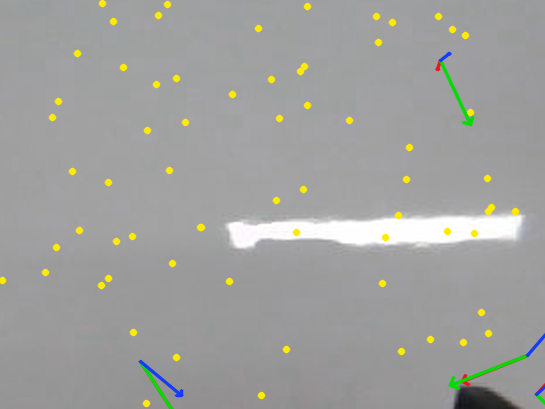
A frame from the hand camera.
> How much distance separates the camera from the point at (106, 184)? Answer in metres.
0.356 m, roughly.
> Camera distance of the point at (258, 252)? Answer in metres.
0.353 m, roughly.
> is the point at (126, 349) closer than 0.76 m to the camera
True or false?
True
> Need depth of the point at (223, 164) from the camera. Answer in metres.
It's roughly 0.354 m from the lens.
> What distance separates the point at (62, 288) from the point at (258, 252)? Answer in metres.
It's about 0.084 m.
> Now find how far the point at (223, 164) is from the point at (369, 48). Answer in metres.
Close to 0.075 m.
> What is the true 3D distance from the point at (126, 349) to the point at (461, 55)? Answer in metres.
Best guess: 0.179 m.
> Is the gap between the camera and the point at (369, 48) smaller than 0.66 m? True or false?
True
